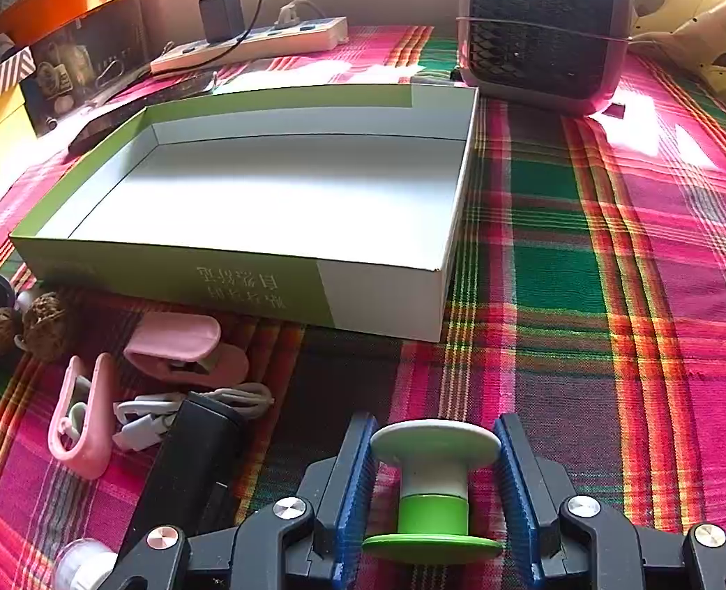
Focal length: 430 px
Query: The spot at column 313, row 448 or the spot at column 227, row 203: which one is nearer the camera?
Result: the spot at column 313, row 448
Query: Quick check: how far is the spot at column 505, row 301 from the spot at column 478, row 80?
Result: about 195 mm
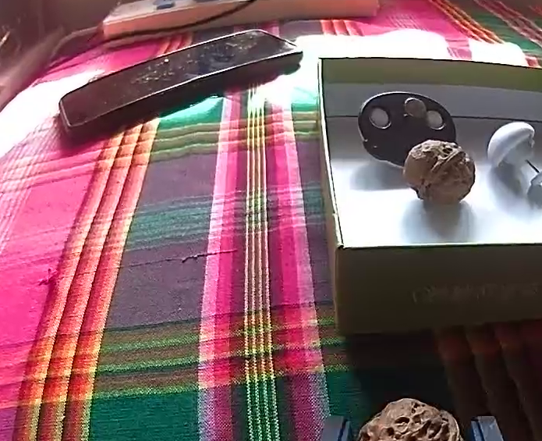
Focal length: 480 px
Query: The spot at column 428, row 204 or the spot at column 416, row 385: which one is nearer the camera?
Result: the spot at column 416, row 385
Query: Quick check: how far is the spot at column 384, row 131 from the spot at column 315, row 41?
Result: about 183 mm
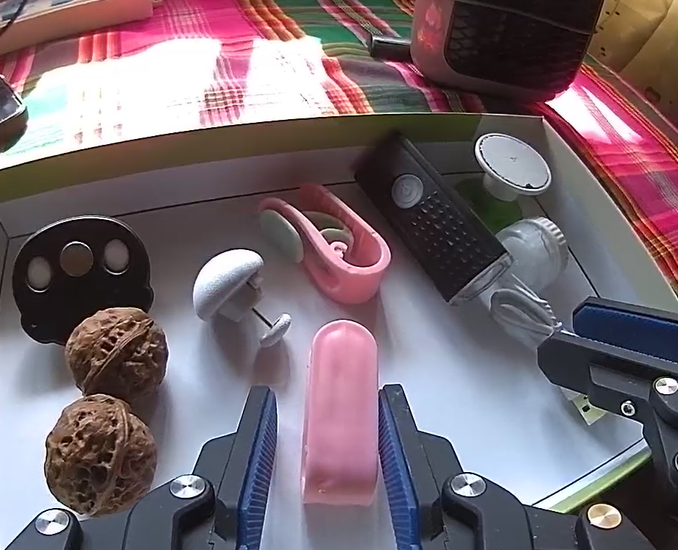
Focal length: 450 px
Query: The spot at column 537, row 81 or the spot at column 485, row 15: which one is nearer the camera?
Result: the spot at column 485, row 15
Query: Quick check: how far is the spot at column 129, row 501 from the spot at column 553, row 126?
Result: about 295 mm
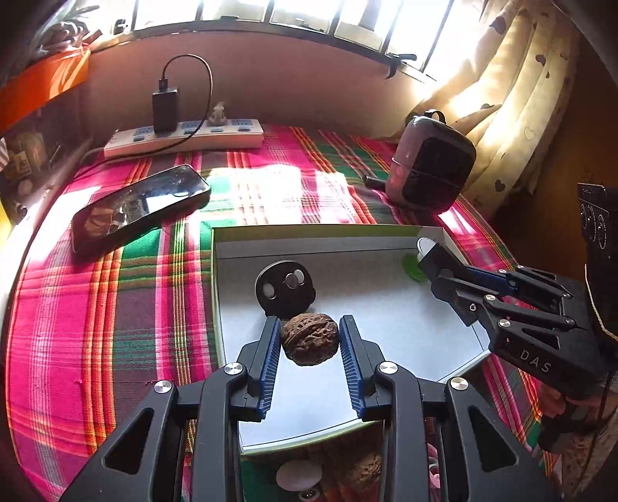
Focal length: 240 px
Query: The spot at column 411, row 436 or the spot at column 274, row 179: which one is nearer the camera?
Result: the spot at column 411, row 436
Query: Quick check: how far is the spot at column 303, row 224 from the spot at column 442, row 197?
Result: about 226 mm
